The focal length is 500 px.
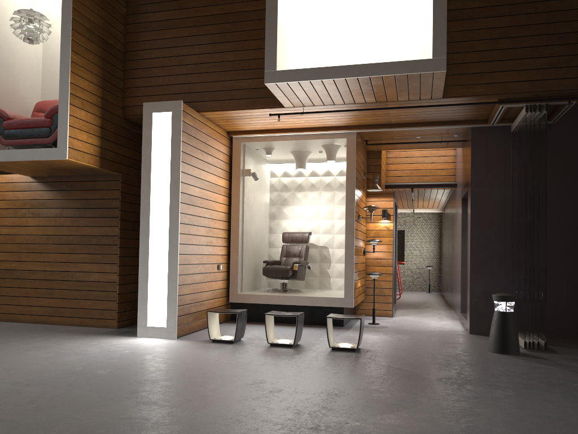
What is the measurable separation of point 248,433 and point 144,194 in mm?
4266

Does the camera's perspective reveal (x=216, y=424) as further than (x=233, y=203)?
No

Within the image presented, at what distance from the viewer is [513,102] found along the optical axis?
6021 mm

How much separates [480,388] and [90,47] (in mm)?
6097

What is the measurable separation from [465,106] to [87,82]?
193 inches

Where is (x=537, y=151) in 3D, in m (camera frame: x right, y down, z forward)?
(3.06, -1.12, 6.17)

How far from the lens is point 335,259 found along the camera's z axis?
30.8 feet

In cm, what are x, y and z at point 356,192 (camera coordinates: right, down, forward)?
(105, -77, 781)

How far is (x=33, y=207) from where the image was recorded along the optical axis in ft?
24.9

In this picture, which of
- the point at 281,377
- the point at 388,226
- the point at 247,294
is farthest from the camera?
the point at 388,226

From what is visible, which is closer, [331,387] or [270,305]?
[331,387]

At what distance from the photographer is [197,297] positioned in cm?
700

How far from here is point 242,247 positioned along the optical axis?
8.22m

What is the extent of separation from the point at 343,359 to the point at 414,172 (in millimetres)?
6177

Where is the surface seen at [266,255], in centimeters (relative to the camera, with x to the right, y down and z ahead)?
(-44, 25, 955)

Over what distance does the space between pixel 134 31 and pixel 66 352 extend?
15.2 ft

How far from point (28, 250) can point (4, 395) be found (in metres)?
4.33

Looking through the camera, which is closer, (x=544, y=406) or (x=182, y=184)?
(x=544, y=406)

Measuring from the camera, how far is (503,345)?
581 cm

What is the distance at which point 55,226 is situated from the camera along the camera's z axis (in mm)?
7519

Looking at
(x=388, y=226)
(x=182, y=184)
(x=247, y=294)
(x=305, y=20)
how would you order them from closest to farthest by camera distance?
(x=182, y=184), (x=305, y=20), (x=247, y=294), (x=388, y=226)

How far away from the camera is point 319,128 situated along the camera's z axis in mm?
7647

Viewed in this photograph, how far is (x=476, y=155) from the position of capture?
7.36m
